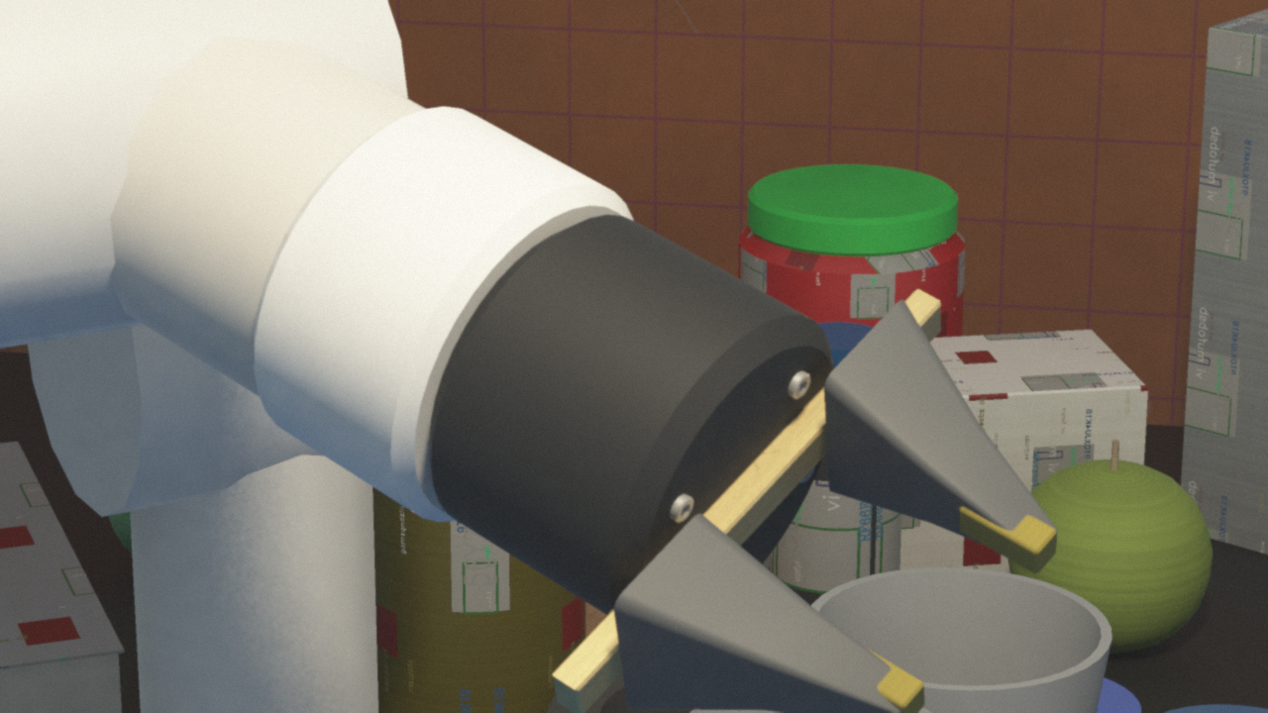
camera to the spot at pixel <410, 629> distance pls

98.8 centimetres, roughly.

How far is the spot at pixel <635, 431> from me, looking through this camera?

That's 54.9 centimetres.

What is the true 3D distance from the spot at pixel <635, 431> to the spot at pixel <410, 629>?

Just about 45.0 centimetres.

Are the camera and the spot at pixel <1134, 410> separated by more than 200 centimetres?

No.

